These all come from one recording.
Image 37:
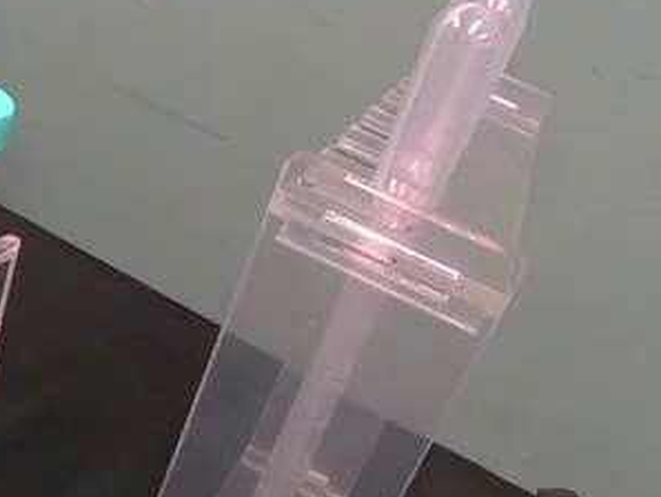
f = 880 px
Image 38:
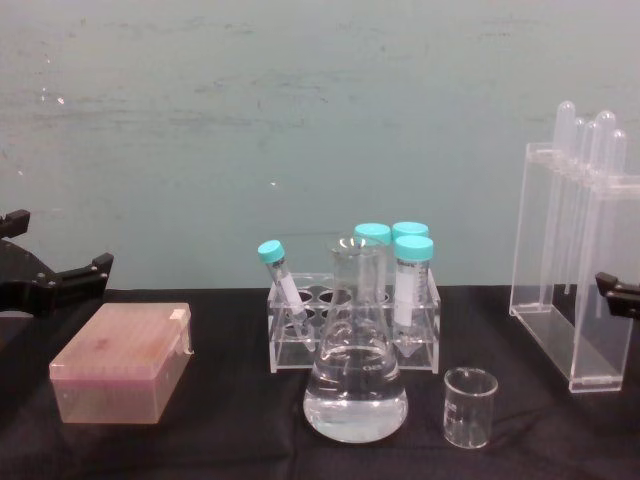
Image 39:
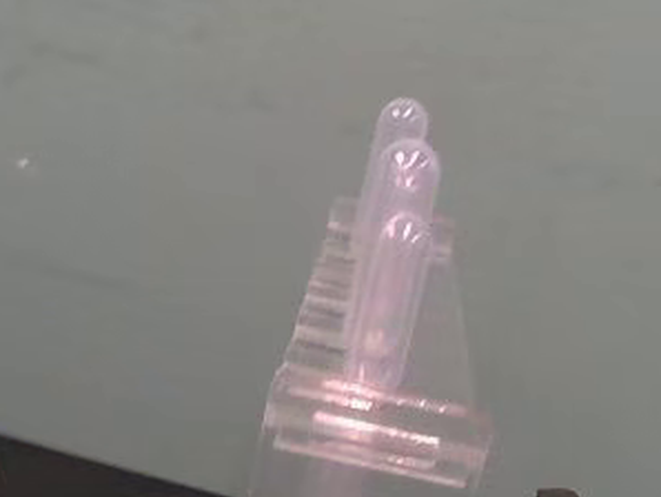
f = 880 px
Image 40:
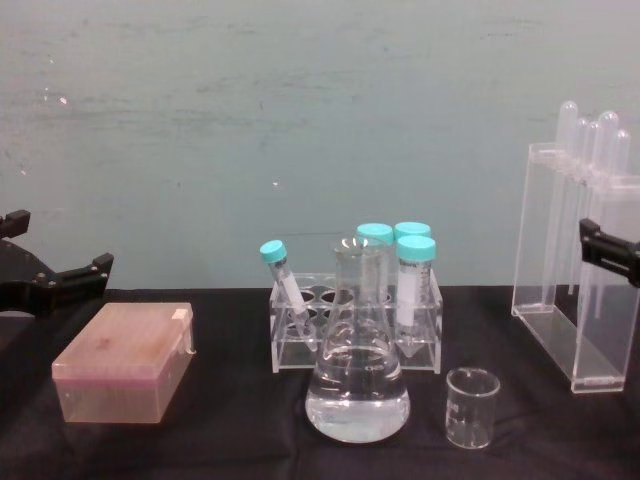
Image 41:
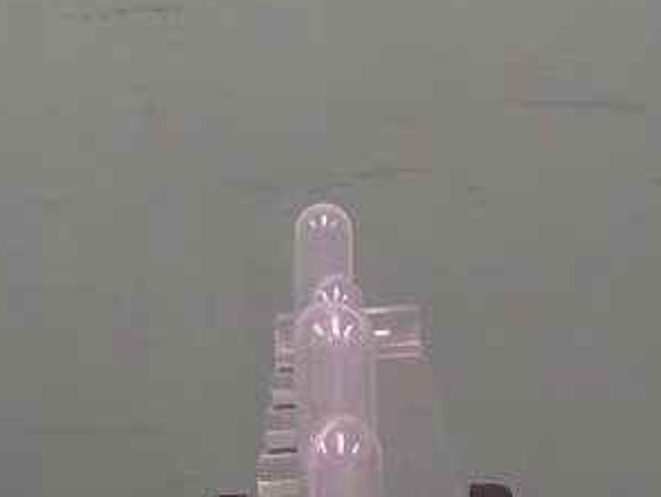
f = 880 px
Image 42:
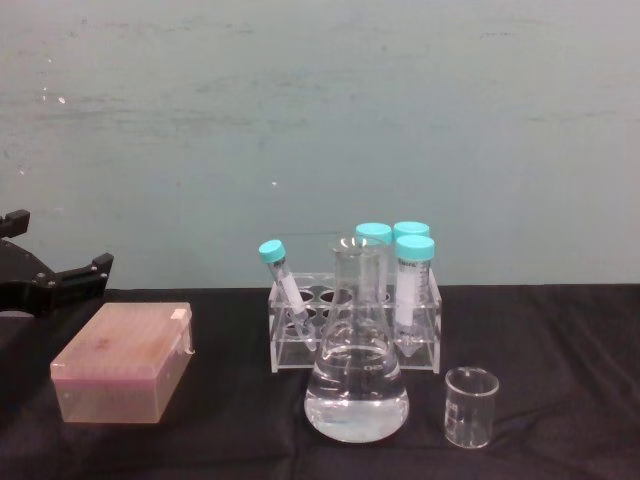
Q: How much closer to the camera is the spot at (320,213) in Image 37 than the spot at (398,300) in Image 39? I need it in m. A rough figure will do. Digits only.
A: 0.03
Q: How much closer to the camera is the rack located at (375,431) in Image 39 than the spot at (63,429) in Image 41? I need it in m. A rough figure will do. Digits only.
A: 0.50
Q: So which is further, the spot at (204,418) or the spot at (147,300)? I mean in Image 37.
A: spot at (147,300)
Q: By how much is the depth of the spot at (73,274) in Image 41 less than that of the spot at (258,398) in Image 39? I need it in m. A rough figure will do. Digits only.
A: 0.11
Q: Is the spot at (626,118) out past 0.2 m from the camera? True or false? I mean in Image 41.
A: True.
